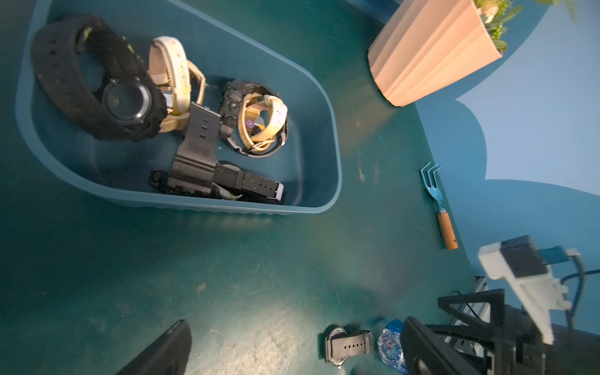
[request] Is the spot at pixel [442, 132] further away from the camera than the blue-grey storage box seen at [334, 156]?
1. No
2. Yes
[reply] 2. Yes
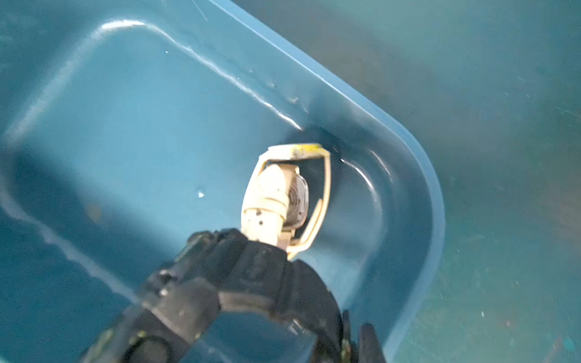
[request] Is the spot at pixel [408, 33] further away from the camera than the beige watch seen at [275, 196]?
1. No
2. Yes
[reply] 2. Yes
